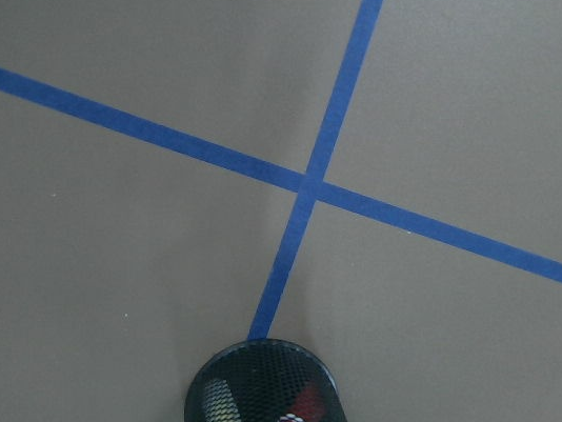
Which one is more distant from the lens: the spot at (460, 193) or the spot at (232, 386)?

the spot at (460, 193)

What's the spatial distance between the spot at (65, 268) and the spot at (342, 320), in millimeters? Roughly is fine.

about 143 millimeters

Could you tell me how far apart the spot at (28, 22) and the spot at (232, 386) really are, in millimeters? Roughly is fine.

about 191 millimeters

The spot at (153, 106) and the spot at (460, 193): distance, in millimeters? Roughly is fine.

about 162 millimeters

